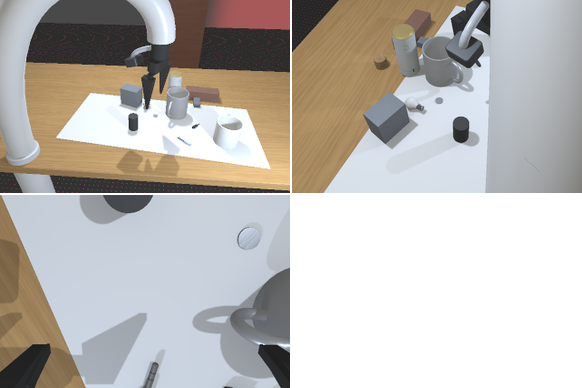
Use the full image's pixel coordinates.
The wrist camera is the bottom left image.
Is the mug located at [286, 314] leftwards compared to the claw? No
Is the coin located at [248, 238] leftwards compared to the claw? No
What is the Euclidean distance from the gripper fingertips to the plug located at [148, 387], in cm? I estimate 17 cm.
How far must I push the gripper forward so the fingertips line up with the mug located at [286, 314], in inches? Looks like 3 in.
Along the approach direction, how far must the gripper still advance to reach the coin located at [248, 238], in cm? 13 cm forward.
